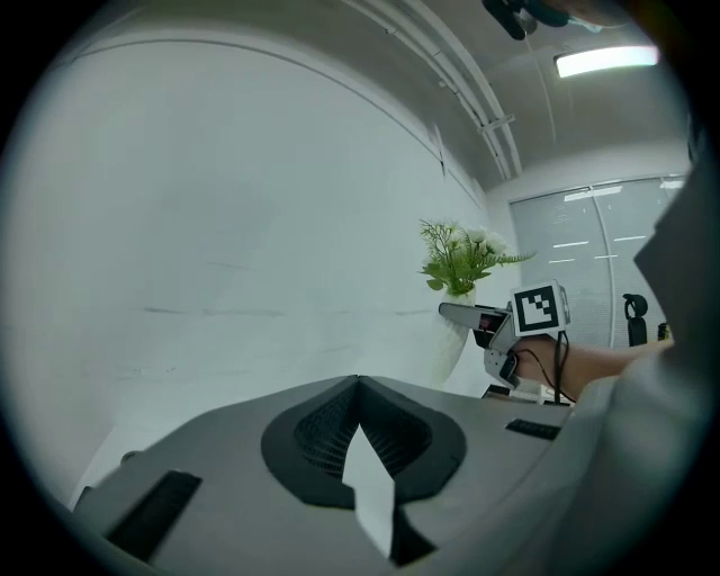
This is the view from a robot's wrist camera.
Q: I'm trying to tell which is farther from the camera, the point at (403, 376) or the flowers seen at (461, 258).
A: the point at (403, 376)
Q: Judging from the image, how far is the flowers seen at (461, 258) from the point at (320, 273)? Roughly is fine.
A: about 40 centimetres
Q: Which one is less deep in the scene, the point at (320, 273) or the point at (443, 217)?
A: the point at (320, 273)
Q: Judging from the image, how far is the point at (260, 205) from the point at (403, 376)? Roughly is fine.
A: about 86 centimetres
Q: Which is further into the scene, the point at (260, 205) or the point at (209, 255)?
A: the point at (260, 205)
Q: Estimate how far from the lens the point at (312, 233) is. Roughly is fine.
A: about 52 centimetres
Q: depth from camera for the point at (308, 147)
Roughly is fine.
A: about 52 centimetres
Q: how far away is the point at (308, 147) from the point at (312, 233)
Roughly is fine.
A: about 36 centimetres
